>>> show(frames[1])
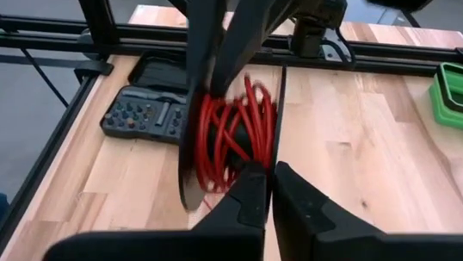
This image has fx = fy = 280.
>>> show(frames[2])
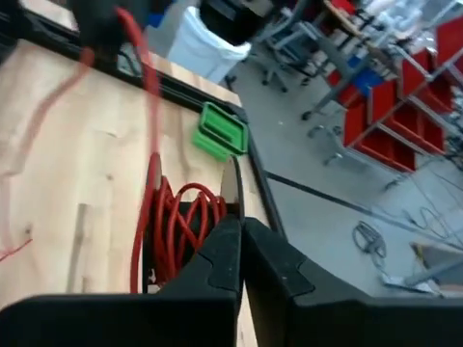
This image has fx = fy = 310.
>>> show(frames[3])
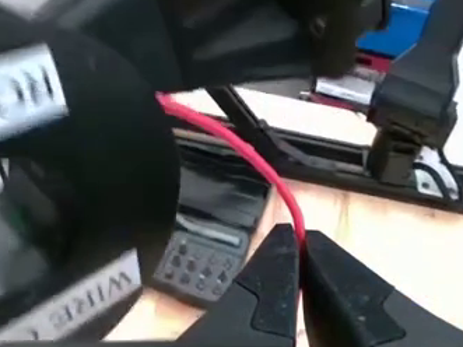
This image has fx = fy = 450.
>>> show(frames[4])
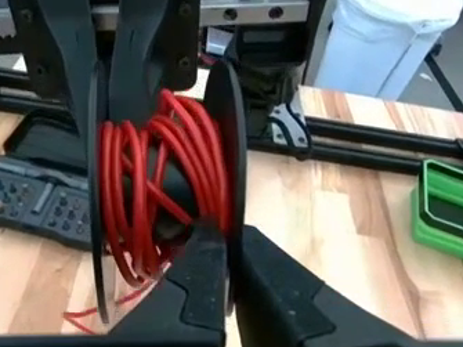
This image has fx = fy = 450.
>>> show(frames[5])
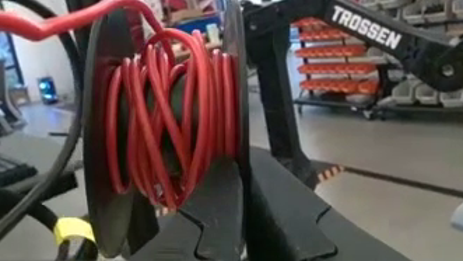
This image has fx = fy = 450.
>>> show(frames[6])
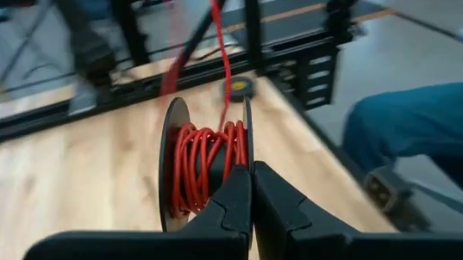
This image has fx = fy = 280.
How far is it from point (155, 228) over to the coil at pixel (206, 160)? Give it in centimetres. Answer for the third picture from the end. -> roughly 2.2 cm
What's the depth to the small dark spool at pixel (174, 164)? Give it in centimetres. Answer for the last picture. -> roughly 12.7 cm
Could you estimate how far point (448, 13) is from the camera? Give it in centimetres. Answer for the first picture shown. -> roughly 232.9 cm
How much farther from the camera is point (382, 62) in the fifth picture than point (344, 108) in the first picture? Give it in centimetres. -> 309.3 cm
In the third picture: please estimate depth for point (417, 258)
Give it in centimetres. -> roughly 47.0 cm
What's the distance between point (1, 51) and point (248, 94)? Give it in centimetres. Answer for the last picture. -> roughly 339.3 cm
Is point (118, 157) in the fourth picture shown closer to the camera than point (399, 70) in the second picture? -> yep
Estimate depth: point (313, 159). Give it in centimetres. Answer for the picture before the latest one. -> roughly 316.1 cm
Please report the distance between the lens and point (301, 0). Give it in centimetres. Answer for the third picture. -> roughly 11.4 cm
